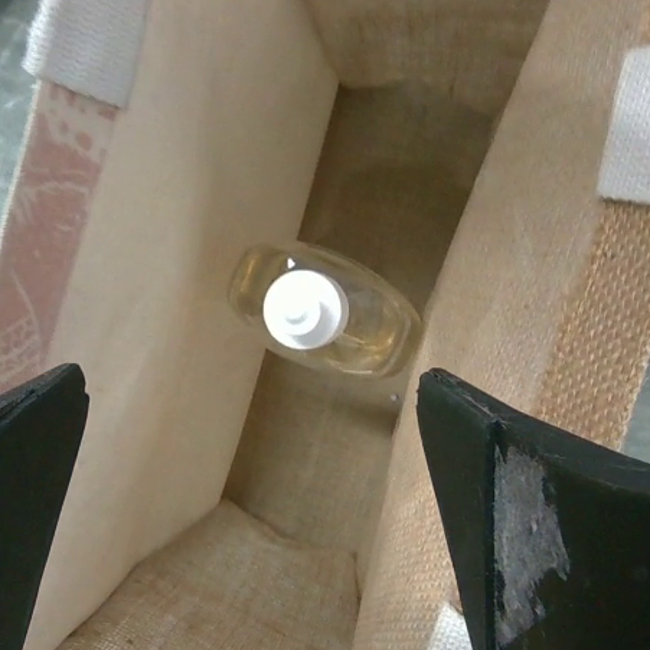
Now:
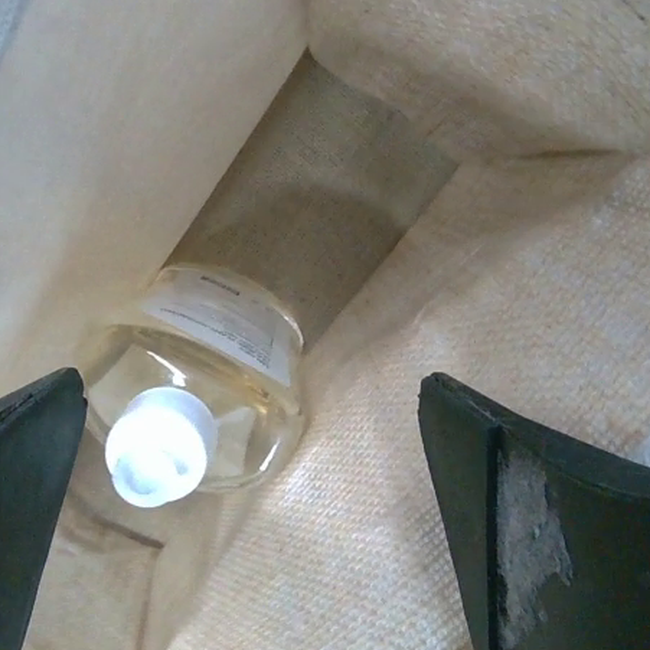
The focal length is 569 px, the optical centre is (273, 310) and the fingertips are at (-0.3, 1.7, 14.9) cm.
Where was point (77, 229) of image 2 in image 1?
[206, 195]
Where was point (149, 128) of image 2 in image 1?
[237, 135]
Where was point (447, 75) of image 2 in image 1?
[428, 8]
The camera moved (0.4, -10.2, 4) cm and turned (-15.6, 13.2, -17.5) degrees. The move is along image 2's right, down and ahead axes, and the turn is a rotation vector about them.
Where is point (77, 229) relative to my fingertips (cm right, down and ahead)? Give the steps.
In image 1: (206, 195)
Lens distortion: small
With the camera's turn undone = (206, 195) rotated by (15.6, -13.2, 17.5) degrees = (124, -29)
Parallax in y = -29 − 229 = -258 px
Pixels from centre = -29 − 310 = -339 px
Depth = (focal length × move down − pixels from centre × move ahead) ÷ parallax = (569 × (-10.2) − (-339) × 4) ÷ (-258) = (-5803.8 − (-1356)) ÷ (-258) = -4447.8 ÷ (-258) = 17.2 cm
Right of the camera = (x − centre x) × depth ÷ focal length = (77 − 273) × 17.2 ÷ 569 = -5.9 cm
Down from the camera = (y − centre y) × depth ÷ focal length = (229 − 310) × 17.2 ÷ 569 = -2.4 cm
Offset = (right, down, depth) − fingertips = (-5.9, -2.4, 17.2) − (-0.3, 1.7, 14.9) = (-5.6, -4.1, 2.3) cm
Between the fingers? no
